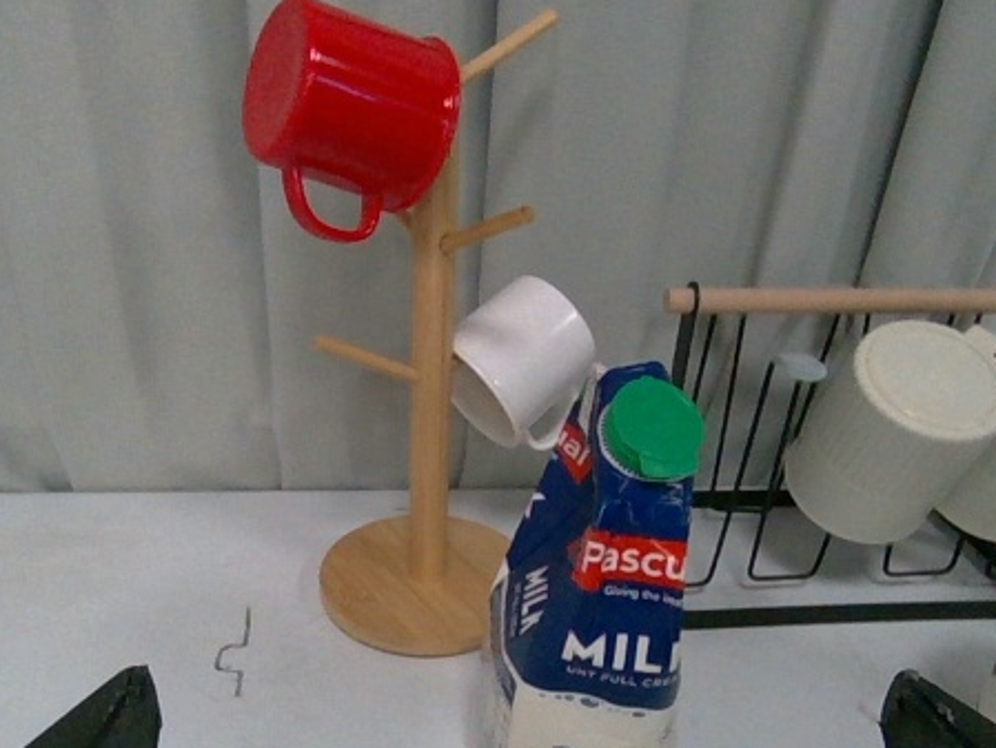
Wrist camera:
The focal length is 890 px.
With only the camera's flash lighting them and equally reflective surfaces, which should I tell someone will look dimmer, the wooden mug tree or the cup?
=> The wooden mug tree
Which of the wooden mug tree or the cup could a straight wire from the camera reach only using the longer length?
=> The wooden mug tree
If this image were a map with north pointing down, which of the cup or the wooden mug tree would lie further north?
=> The wooden mug tree
